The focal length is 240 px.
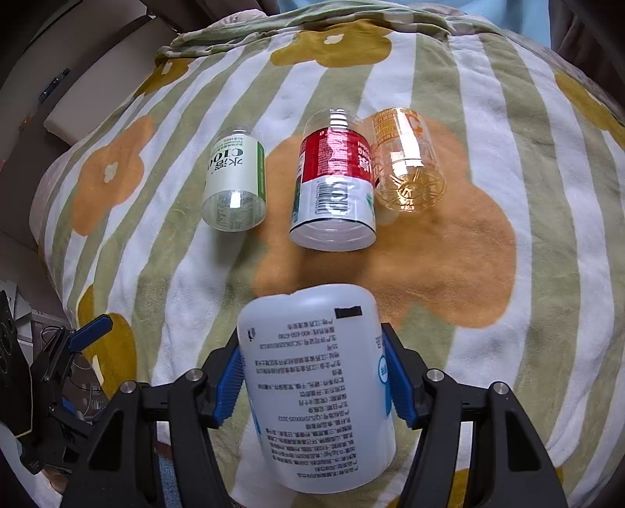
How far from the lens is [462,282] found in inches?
6.30

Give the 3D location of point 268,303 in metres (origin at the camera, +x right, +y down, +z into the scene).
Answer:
(-0.015, 0.013, 0.083)

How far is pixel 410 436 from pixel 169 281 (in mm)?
278

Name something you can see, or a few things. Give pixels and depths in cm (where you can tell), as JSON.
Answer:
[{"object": "orange clear cup", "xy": [406, 160]}, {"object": "green-and-white cup", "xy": [234, 184], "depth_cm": 18.5}, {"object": "white cup", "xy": [316, 387], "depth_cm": 7.0}, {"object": "soft blanket", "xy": [488, 129], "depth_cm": 18.9}, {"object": "red cup", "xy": [334, 184], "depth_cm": 16.0}]

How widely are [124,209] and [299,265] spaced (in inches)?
13.79

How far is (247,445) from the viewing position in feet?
0.552

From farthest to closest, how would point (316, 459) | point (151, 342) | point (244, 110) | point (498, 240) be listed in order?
point (244, 110), point (151, 342), point (498, 240), point (316, 459)

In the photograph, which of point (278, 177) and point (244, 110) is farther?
point (244, 110)

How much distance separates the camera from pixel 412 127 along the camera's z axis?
0.160 meters

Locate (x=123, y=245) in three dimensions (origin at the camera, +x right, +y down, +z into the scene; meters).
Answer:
(-0.291, -0.034, 0.286)

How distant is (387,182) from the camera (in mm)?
166

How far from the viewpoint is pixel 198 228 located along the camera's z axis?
255mm

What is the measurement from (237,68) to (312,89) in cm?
22.9

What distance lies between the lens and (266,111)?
0.297 metres

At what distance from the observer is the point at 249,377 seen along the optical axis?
0.082 m

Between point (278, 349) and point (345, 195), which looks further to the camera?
point (345, 195)

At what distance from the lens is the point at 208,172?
205 mm

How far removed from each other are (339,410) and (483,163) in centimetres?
25.2
